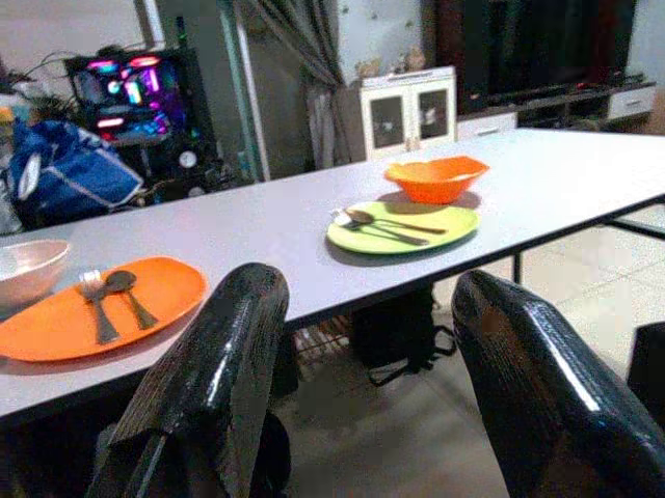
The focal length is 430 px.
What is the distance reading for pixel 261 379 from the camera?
0.261 feet

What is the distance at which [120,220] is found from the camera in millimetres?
895

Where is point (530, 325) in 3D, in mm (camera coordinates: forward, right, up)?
(71, 32, -13)

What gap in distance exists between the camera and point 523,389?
69 mm

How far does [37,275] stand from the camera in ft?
1.66

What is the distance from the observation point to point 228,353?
0.216 feet

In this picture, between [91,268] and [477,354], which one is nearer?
[477,354]

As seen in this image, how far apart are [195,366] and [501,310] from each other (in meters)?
0.05

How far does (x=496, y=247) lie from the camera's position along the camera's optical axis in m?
0.54

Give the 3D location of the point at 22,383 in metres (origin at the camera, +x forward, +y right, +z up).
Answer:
(0.385, -0.291, -0.124)

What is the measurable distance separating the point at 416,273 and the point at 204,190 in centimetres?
101.8

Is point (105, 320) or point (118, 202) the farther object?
point (118, 202)

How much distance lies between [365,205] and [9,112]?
89.7 cm

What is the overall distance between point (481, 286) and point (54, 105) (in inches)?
66.31

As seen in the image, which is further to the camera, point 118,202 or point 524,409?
point 118,202

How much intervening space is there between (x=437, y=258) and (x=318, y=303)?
166 mm

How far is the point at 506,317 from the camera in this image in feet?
0.25

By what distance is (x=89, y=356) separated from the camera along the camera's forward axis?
0.41 m

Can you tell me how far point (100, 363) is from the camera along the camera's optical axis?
397mm

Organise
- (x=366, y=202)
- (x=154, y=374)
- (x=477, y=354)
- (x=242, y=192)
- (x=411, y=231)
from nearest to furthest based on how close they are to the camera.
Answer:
(x=154, y=374), (x=477, y=354), (x=411, y=231), (x=366, y=202), (x=242, y=192)

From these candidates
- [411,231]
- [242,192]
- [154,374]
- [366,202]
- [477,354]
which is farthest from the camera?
[242,192]

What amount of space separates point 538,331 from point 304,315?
382 millimetres

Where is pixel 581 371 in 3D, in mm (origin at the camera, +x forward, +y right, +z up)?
(62, 36, -18)
